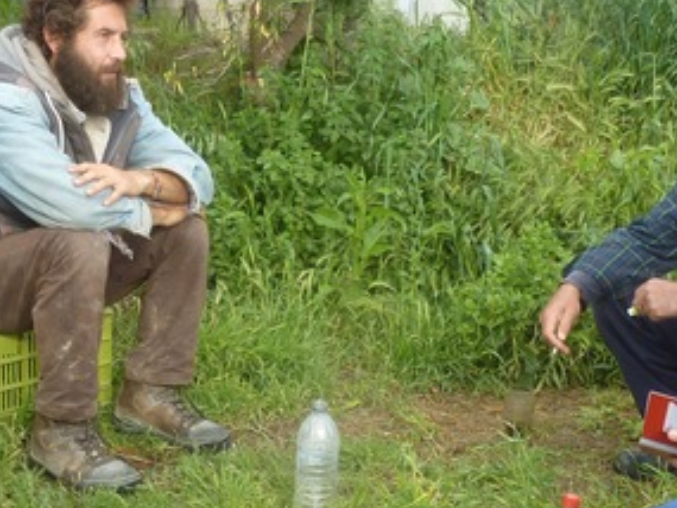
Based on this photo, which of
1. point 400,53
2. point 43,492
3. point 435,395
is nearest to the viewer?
point 43,492

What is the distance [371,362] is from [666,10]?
285cm

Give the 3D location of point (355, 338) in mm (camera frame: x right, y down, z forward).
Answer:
(68, 346, 5450)

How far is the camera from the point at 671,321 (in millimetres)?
4260

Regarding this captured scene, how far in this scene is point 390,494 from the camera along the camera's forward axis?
3957 millimetres

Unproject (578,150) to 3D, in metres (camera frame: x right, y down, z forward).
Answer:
(1.15, -0.49, 6.45)

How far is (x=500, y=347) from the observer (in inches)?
206

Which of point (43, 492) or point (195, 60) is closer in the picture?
point (43, 492)

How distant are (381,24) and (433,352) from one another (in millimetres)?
2332

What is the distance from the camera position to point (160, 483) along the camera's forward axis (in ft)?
13.3

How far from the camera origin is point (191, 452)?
4.31 metres

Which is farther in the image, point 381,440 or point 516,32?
point 516,32

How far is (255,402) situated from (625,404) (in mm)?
1435

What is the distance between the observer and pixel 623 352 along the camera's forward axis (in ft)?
14.3

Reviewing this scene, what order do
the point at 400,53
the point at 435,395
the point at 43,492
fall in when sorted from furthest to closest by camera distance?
1. the point at 400,53
2. the point at 435,395
3. the point at 43,492

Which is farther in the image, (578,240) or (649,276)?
(578,240)

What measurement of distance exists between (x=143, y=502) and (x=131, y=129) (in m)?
1.32

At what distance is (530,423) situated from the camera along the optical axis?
4.82 m

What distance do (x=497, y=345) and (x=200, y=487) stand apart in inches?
65.9

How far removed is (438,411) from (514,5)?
2.90m

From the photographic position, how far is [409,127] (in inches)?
246

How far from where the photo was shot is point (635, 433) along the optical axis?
473cm

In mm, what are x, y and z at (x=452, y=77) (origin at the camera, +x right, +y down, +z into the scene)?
(552, -846, 6563)
